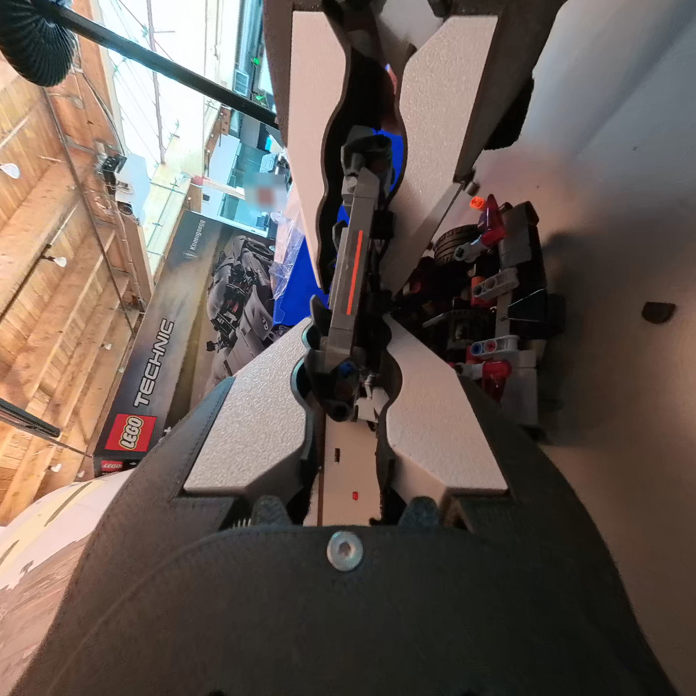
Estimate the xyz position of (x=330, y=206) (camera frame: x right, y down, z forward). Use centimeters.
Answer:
(-0.8, -6.3, 13.0)

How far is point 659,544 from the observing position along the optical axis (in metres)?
0.103

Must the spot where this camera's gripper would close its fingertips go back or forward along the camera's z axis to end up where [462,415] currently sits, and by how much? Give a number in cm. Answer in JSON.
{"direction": "back", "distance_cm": 7.2}

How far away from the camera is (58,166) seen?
344.6 centimetres

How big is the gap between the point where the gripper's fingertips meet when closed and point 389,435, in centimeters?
8.7

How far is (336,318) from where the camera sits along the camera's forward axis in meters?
0.096

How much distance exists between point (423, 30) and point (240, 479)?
152 millimetres

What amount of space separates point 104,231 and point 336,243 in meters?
6.063

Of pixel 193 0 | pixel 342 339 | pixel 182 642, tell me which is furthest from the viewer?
pixel 193 0

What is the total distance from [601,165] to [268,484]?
0.682 feet

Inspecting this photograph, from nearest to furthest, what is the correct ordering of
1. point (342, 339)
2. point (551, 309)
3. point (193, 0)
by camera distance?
1. point (342, 339)
2. point (551, 309)
3. point (193, 0)

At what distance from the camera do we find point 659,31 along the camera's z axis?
13.6 centimetres

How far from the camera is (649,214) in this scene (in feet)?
0.411

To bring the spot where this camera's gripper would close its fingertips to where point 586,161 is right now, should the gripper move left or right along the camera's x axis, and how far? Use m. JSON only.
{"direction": "right", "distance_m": 0.126}

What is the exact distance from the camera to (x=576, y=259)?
0.150 metres

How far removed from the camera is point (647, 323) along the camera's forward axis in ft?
0.388

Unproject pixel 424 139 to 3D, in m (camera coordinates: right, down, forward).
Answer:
(0.027, -0.072, 0.101)

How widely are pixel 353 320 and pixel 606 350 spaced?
118 mm

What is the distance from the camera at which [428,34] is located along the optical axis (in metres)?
0.101

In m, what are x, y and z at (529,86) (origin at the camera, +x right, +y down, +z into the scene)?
(0.065, -0.093, 0.104)

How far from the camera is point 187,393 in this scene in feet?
1.219

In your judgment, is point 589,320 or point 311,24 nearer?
point 311,24

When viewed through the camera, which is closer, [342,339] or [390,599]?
[390,599]

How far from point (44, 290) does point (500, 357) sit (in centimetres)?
546.6

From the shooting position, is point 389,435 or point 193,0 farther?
point 193,0

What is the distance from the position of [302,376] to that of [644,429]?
0.435 ft

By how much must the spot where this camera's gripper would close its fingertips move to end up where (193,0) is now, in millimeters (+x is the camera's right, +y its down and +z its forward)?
(-2138, -4789, 3886)
